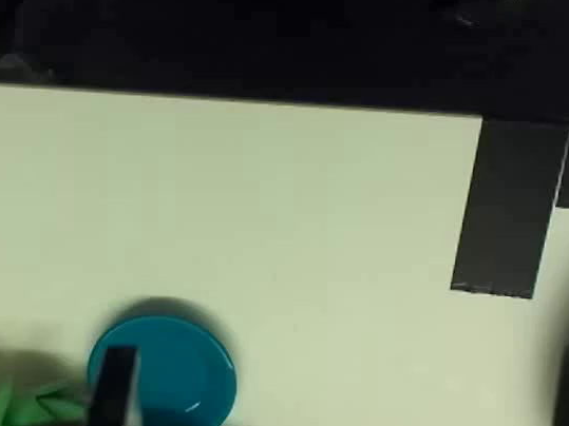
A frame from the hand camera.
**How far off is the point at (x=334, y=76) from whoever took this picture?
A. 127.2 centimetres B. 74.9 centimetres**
A

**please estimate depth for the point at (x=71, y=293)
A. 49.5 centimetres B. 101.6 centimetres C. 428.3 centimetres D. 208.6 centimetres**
A

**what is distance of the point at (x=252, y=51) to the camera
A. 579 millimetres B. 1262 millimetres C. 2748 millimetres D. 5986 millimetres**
B

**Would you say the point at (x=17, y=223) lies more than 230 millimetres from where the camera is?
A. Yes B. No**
A

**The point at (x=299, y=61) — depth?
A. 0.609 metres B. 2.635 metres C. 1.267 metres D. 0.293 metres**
C

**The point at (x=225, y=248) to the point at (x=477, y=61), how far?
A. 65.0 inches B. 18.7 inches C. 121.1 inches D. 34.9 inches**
D

